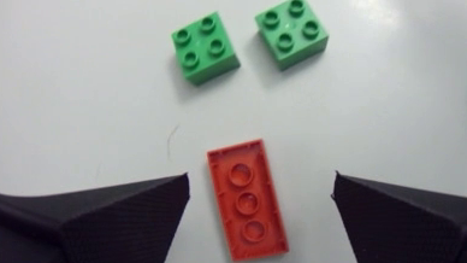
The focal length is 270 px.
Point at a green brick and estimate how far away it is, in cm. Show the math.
Location: (294, 34)
Edge pixels: (266, 44), (317, 19)
Size in pixels = sqrt((317 - 266)^2 + (44 - 19)^2) = 57 px
True size: about 3.1 cm
Depth = focal length * true size / size in pixels = 270 * 3.1 / 57 = 14.7 cm
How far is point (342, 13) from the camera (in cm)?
16.4
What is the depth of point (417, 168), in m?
0.14
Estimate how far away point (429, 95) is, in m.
0.15
